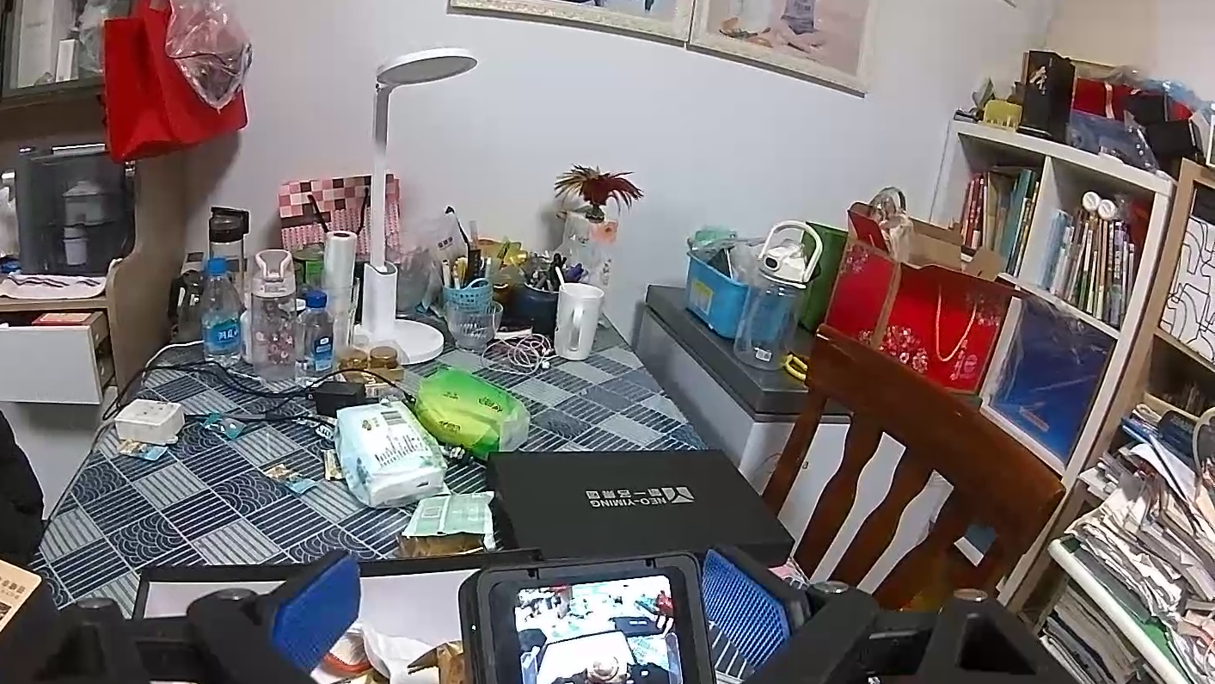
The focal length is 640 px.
With the gripper fingers opening to 40mm, is the green tissue pack too wide to fit between them?
A. Yes
B. No
Answer:
A.
Up or down: where is the green tissue pack in the image relative to the white mug?
A. down
B. up
Answer:
A.
Camera directions only: what left/right, up/down and forward/back move takes the green tissue pack at pixel (457, 407) to the desk lamp at pixel (420, 341)?
A. left by 98mm, down by 111mm, forward by 286mm
B. left by 98mm, up by 111mm, forward by 286mm
C. right by 98mm, up by 111mm, forward by 286mm
D. right by 98mm, down by 111mm, forward by 286mm
Answer:
B.
